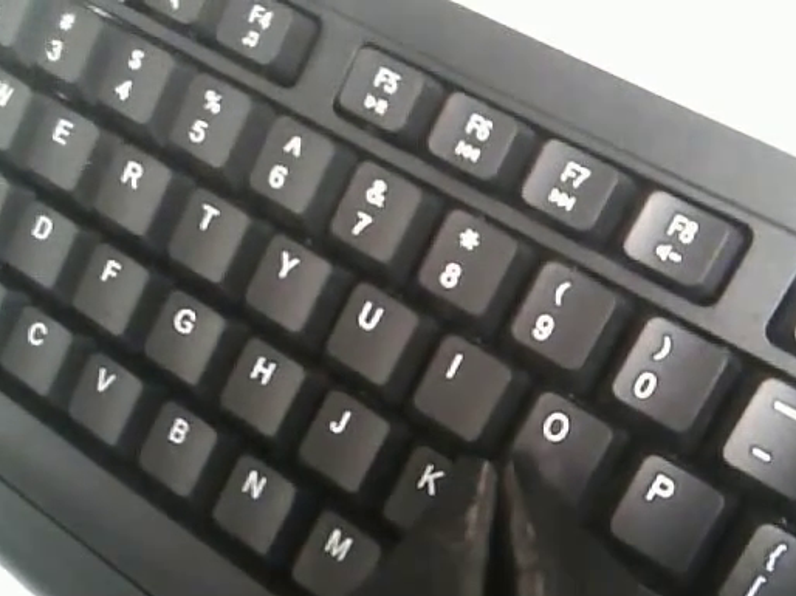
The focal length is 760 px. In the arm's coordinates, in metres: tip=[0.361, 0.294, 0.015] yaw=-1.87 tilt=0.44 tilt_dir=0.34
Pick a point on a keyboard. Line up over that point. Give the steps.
Keyboard: at (308, 267)
Going straight down, the gripper lands at: (510, 540)
Offset right in the picture ≈ -0.038 m
Offset up in the picture ≈ 0.047 m
Picture right, in the arm's axes = (cos(yaw), sin(yaw)) = (cos(-1.87), sin(-1.87)) = (-0.295, -0.956)
Picture up, in the arm's axes = (-sin(yaw), cos(yaw)) = (0.956, -0.295)
Move = offset right · picture right + offset up · picture up = -0.038 · (-0.295, -0.956) + 0.047 · (0.956, -0.295) = (0.056, 0.022) m
Target = tip + move = (0.361, 0.294) + (0.056, 0.022) = (0.417, 0.316) m
Length of the move = √(0.056² + 0.022²) = 0.060 m
Lined up before moving (within 0.02 m)? 0.060 ≥ 0.02, so no
